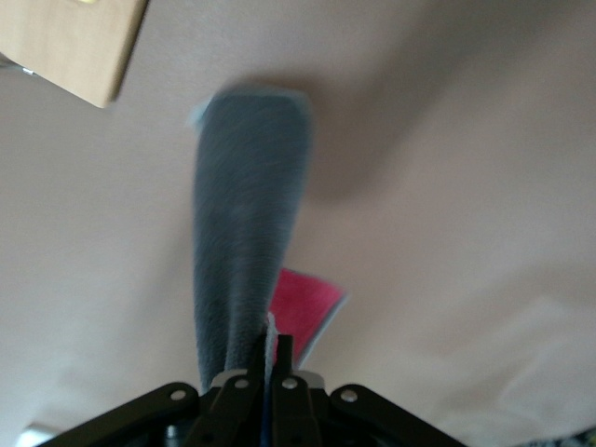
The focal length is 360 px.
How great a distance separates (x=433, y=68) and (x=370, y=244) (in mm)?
190

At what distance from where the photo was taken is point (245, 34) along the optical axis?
29.5 centimetres

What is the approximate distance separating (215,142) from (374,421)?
0.681 ft

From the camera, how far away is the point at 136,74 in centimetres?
31.5

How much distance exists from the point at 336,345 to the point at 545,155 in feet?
1.130

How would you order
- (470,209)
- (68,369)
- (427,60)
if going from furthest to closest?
(68,369), (470,209), (427,60)

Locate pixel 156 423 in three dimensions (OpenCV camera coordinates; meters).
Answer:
(-0.040, 0.056, 0.100)

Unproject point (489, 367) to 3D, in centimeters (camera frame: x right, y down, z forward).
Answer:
(28.0, 21.1, 52.9)

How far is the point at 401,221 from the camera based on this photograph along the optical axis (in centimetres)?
39.0

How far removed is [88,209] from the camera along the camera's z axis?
39.8 centimetres

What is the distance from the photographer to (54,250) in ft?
1.422

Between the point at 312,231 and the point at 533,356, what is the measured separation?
0.384m

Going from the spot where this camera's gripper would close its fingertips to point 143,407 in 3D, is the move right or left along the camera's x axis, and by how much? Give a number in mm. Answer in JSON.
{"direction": "left", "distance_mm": 34}

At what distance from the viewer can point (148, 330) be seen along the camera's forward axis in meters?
0.510

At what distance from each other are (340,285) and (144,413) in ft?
1.175

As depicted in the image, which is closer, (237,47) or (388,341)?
(237,47)

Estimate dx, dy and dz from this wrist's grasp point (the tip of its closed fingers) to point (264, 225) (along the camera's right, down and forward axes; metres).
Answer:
(-0.010, -0.059, 0.039)

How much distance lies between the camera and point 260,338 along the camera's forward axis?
15.4cm

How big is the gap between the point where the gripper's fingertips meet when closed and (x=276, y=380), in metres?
0.044

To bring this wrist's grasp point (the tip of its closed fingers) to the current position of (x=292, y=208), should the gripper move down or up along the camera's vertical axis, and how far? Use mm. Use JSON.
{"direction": "up", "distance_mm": 70}

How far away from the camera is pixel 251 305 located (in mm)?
171

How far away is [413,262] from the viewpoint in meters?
0.421

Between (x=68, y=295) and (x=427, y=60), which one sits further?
(x=68, y=295)

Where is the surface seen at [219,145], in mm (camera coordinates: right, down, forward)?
(-56, -55, 250)

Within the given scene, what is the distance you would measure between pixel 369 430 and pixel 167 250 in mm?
373

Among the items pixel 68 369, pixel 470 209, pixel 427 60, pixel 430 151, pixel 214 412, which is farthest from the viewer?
pixel 68 369

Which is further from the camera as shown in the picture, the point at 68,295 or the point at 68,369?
the point at 68,369
